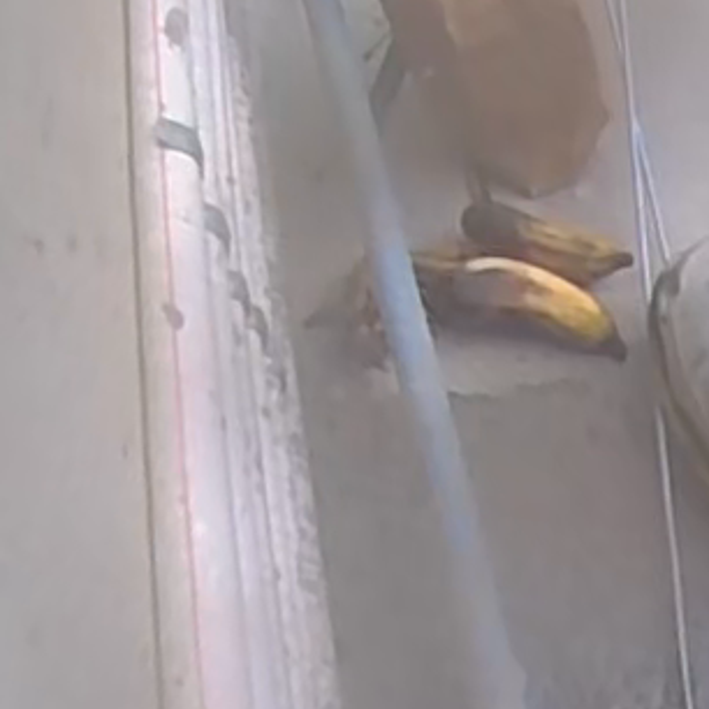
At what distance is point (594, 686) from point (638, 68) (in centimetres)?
39.5

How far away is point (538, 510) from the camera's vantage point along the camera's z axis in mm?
702

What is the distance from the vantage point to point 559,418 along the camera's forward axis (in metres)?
0.73

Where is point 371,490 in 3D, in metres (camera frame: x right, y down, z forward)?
(0.010, 0.070, 0.716)

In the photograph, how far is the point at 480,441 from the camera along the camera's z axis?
0.73 metres

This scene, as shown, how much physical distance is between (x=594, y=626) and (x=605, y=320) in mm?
165

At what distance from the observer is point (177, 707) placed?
0.39 metres

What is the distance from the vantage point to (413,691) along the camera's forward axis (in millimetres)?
655

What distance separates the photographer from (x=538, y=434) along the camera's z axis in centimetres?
72.6

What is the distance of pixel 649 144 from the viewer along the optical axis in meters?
0.79

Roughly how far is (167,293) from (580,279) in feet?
1.12

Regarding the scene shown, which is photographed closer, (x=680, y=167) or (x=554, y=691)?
(x=554, y=691)

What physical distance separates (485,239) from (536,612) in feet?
0.69

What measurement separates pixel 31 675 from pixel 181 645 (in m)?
0.11

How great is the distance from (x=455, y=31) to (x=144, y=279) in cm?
29.9

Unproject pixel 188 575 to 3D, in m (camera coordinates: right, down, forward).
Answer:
(-0.048, 0.065, 0.414)

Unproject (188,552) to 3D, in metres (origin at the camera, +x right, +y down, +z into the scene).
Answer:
(-0.049, 0.059, 0.418)

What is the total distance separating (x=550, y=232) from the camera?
2.457 ft

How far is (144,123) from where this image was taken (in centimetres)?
51.4

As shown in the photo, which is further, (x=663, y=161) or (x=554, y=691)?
(x=663, y=161)
